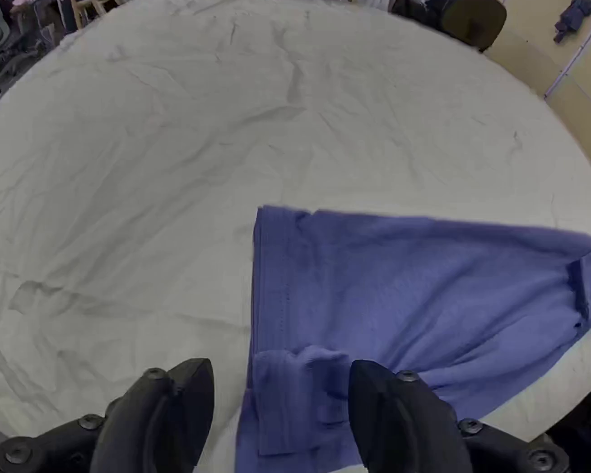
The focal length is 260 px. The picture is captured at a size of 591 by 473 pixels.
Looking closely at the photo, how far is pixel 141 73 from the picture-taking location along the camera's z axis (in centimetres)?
25.8

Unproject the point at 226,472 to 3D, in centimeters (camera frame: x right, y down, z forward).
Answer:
(-3.8, 13.6, 10.2)

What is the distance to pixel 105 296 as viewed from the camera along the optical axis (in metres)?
0.14

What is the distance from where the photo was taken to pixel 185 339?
0.450 feet

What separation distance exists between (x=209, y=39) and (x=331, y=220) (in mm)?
372

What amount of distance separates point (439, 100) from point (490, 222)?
0.23 m

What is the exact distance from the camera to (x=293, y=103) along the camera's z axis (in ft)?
0.83

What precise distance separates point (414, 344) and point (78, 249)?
24.9 cm

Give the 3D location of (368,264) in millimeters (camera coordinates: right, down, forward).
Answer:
(51, 19, 175)

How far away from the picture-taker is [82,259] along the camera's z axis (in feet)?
0.47

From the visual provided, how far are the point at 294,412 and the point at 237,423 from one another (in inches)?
1.34

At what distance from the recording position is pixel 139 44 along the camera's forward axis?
1.011 feet

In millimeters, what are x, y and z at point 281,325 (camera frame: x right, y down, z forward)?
(-8, 54, 149)

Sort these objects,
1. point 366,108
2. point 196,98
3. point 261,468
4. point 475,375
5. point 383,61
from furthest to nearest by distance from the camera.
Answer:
1. point 383,61
2. point 366,108
3. point 196,98
4. point 475,375
5. point 261,468

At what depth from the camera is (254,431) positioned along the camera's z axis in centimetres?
11.5

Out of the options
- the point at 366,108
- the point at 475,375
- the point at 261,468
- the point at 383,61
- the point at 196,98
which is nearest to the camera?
the point at 261,468

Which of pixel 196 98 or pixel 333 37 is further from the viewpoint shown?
pixel 333 37

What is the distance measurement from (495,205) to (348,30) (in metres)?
0.46

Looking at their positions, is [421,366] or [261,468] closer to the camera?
[261,468]

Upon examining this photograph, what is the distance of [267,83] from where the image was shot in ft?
0.87

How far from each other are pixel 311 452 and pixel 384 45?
62.5cm

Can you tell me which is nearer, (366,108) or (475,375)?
(475,375)

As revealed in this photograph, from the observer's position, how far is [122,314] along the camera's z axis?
135 mm
